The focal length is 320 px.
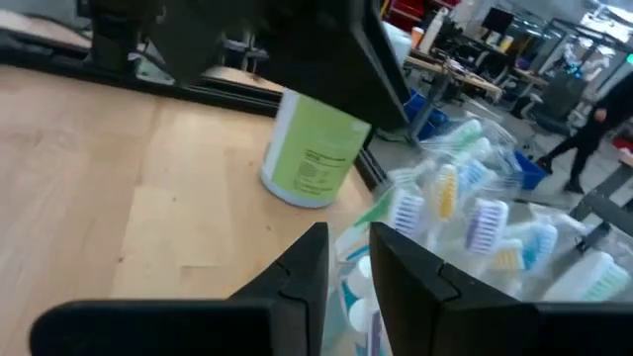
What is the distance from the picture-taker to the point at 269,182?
14.45 inches

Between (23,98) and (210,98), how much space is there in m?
0.220

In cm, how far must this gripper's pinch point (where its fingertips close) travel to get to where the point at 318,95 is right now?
7.5

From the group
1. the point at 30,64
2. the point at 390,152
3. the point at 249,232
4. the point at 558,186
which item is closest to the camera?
the point at 249,232

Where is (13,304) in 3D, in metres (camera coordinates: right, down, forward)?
(-0.197, 0.081, 0.205)

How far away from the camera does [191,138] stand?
0.418 metres

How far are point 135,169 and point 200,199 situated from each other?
77 mm

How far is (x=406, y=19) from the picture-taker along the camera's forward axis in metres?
4.110

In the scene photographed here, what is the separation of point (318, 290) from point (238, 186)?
1.053 ft

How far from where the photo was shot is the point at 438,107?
3.145 meters

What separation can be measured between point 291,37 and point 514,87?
14.195 ft

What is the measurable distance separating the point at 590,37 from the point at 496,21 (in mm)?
1270

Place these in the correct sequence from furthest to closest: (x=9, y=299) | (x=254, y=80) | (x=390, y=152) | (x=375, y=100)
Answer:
(x=390, y=152)
(x=254, y=80)
(x=9, y=299)
(x=375, y=100)

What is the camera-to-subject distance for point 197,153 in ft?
1.305

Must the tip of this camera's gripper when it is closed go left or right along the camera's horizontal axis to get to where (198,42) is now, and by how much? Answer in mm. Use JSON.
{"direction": "left", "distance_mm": 45}

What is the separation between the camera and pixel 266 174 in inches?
14.58

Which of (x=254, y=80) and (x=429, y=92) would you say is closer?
(x=254, y=80)

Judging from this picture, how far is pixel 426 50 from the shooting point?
2.612 metres

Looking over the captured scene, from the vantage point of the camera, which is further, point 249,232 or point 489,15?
point 489,15

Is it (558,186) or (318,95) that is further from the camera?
(558,186)

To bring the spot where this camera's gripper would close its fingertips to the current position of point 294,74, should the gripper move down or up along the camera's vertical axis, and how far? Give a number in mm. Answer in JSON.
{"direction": "up", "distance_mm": 67}

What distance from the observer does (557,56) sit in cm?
427.2

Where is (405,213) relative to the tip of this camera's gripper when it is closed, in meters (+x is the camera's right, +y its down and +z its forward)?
(0.034, -0.001, 0.054)

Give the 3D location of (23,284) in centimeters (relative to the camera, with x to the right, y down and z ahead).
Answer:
(-20.1, 7.2, 21.6)

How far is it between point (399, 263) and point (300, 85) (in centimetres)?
10.3

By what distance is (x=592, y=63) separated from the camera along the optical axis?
13.644ft

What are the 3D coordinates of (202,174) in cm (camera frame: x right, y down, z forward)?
(-13.5, -0.5, 37.1)
